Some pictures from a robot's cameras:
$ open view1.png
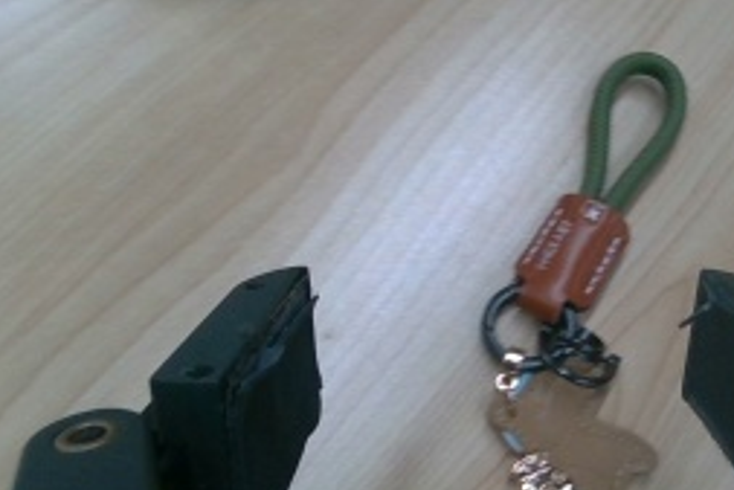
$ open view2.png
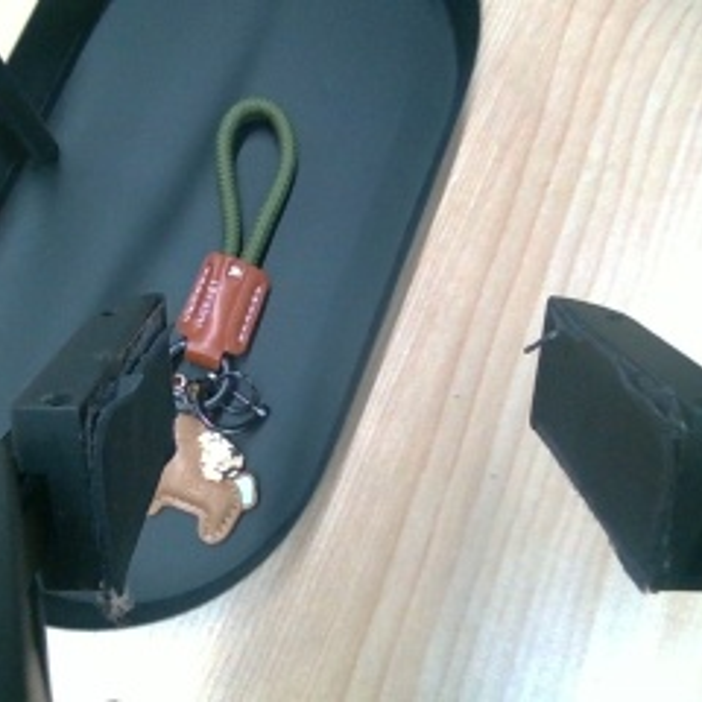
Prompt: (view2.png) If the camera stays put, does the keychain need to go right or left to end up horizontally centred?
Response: Right

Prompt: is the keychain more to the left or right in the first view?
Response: Right

